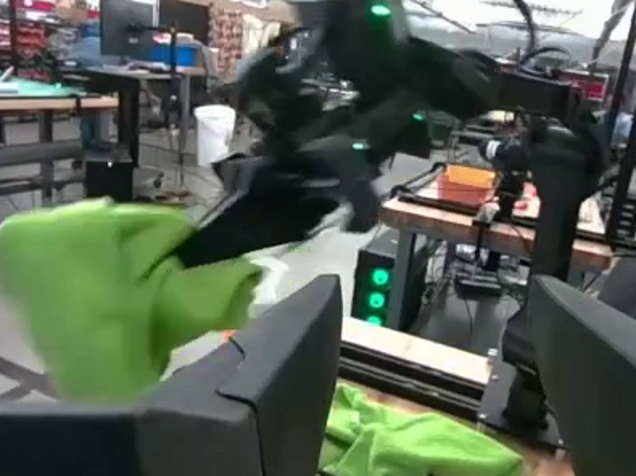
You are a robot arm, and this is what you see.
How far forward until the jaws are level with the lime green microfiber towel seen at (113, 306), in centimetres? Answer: 15.5 cm
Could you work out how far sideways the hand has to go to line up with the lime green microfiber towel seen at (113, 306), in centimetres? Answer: left 16.7 cm
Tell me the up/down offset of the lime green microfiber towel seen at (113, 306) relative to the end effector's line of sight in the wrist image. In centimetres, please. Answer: down 9.2 cm
